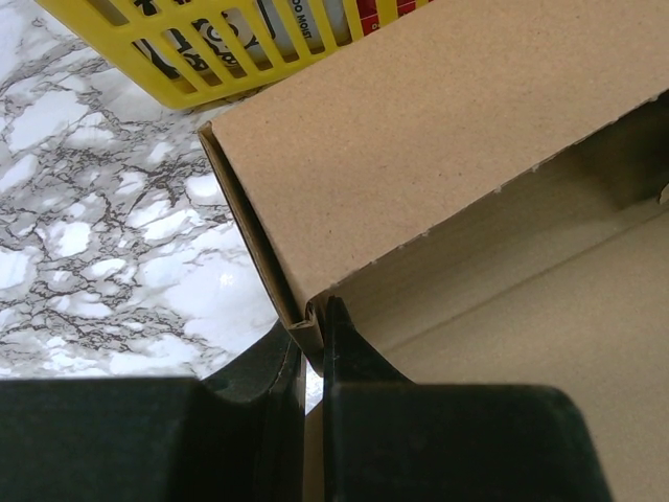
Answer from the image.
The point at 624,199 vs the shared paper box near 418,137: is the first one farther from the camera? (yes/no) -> Yes
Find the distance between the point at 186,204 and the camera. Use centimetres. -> About 22.2 cm
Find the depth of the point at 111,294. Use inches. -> About 8.4 in
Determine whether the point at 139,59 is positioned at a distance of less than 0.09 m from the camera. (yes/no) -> No
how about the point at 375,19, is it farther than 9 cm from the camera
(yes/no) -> Yes
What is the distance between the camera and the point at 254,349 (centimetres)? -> About 9.5 cm
